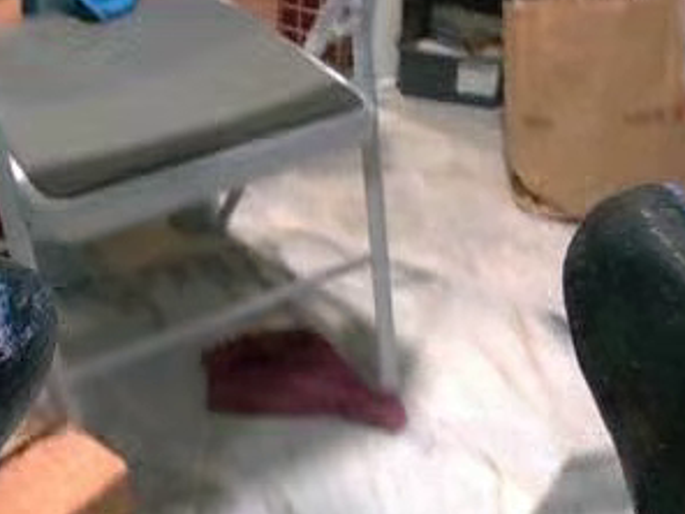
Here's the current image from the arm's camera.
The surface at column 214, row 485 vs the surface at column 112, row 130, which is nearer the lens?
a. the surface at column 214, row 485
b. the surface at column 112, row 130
b.
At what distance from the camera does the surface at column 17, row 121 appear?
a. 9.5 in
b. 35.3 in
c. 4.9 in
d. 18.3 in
b.
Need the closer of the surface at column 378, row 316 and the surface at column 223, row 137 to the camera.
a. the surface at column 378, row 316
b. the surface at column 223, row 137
b.
